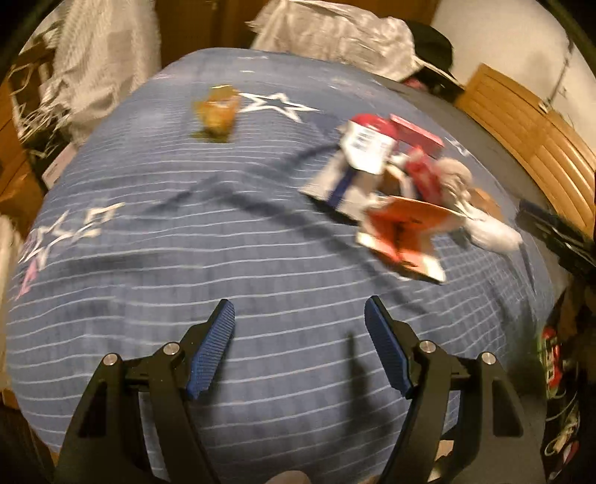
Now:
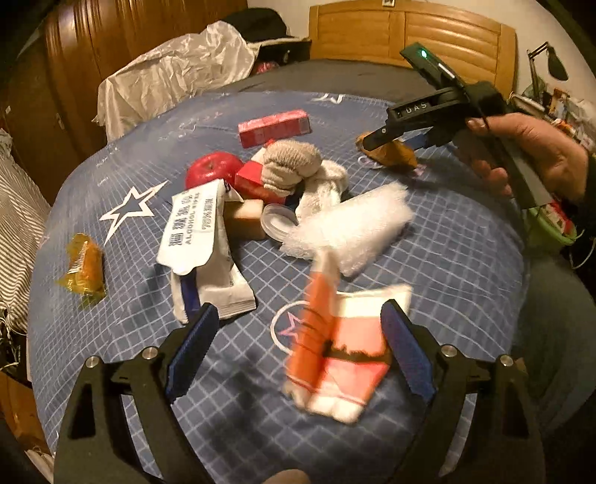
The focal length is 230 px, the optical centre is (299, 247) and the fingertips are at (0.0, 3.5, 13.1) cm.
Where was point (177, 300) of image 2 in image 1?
[327, 182]
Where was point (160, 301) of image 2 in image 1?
[293, 176]
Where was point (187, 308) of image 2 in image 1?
[336, 191]
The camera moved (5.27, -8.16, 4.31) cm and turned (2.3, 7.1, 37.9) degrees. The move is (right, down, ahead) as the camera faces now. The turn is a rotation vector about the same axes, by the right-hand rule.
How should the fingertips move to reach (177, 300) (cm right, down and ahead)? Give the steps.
Match in image 1: (327, 182)
Lens distortion: too large to triangulate
Estimated depth: about 14.7 cm
Right of the camera: about -8.9 cm
Down from the camera: about 3.8 cm
From the fingertips = (right, down, depth) - fingertips = (-8.9, 3.8, 14.7) - (0.0, 3.5, 13.1) = (-8.9, 0.3, 1.6) cm
Is that point where the fingertips would close? no
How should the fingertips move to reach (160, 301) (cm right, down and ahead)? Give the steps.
Match in image 1: (293, 176)
Lens distortion: too large to triangulate
Estimated depth: about 17.1 cm
Right of the camera: about -12.3 cm
Down from the camera: about 4.7 cm
From the fingertips = (right, down, depth) - fingertips = (-12.3, 4.7, 17.1) - (0.0, 3.5, 13.1) = (-12.3, 1.2, 4.0) cm
Is that point where the fingertips would close? no
